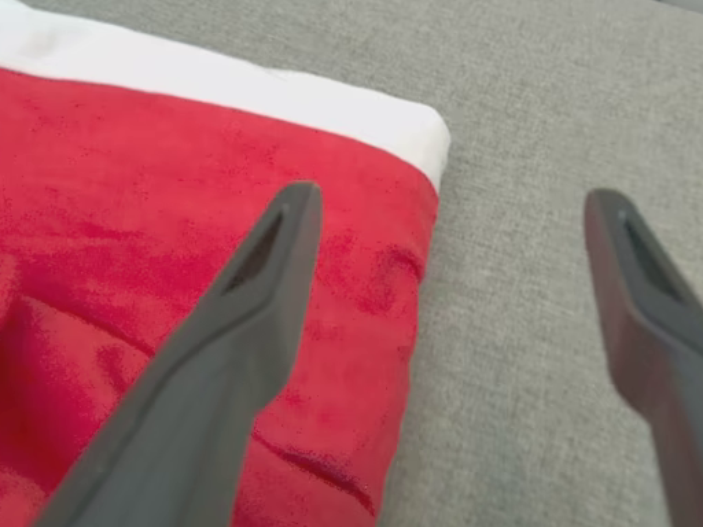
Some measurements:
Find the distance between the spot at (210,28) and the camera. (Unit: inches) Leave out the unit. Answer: 9.8
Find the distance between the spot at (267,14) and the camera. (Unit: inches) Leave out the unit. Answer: 9.9
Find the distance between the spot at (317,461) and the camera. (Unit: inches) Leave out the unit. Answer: 5.7
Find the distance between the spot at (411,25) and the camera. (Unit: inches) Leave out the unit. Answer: 9.7
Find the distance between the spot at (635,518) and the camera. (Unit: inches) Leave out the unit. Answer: 6.4
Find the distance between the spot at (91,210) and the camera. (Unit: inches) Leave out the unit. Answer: 6.5
